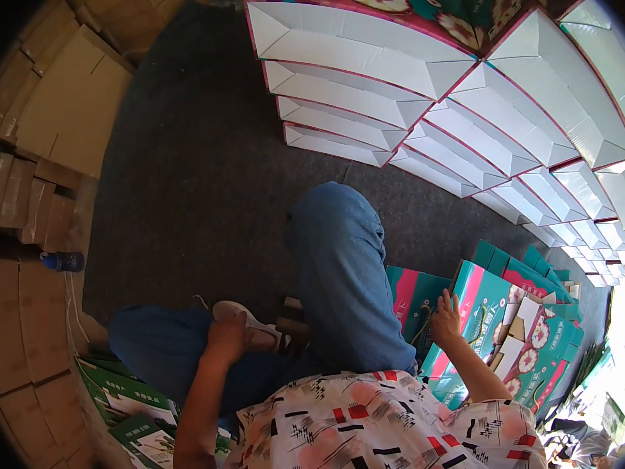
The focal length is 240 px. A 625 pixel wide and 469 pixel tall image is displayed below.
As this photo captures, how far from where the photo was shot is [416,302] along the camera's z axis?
619mm

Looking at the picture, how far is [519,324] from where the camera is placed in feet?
1.636

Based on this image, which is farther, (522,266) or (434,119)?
(522,266)

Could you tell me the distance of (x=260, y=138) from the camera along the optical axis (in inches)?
28.87

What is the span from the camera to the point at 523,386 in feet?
1.453

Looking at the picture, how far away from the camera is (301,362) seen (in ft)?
1.442

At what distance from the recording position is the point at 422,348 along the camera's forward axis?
58.6cm

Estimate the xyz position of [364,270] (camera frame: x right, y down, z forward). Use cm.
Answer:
(5.9, 4.1, 26.5)

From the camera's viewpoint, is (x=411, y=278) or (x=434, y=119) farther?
(x=411, y=278)

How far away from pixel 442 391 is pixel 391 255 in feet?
1.504

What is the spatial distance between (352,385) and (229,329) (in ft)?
0.836

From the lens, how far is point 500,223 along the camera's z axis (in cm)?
74.9

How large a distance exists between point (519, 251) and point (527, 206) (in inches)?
9.85

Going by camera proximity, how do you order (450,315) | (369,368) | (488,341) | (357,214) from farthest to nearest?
(488,341)
(450,315)
(369,368)
(357,214)

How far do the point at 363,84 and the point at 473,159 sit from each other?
0.371m

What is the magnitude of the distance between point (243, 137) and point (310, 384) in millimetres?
728

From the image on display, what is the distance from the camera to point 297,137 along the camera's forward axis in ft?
2.250

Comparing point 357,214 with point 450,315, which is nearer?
point 357,214

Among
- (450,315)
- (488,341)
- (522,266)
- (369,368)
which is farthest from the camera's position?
(522,266)

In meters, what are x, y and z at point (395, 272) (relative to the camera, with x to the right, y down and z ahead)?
(0.233, 0.107, 0.645)

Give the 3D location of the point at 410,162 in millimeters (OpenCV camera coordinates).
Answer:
(312, -233, 702)

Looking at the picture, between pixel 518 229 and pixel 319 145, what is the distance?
878 mm

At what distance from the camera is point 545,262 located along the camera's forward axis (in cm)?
54.6
